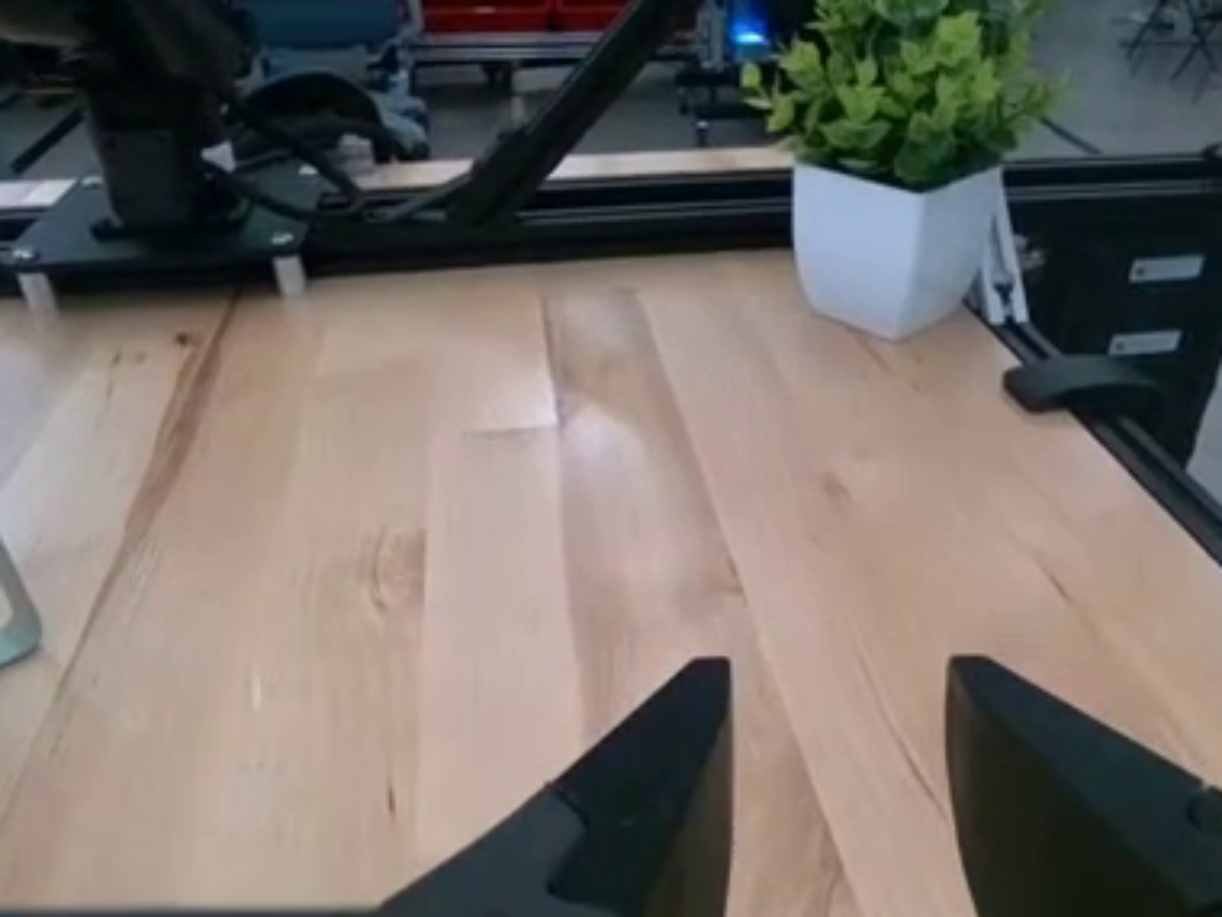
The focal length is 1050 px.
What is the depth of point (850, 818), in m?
0.239
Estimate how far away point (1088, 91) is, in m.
3.663
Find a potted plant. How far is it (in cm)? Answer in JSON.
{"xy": [905, 98], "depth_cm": 38.7}
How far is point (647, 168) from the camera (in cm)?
58.5
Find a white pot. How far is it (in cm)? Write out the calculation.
Pixel: (889, 242)
Edges: (794, 251), (977, 254)
Size in the image = sqrt((977 - 794)^2 + (254 - 251)^2) = 183 px
True size ≈ 7.9 cm
Distance = focal length * true size / size in the image = 1050 * 7.9 / 183 = 45.3 cm
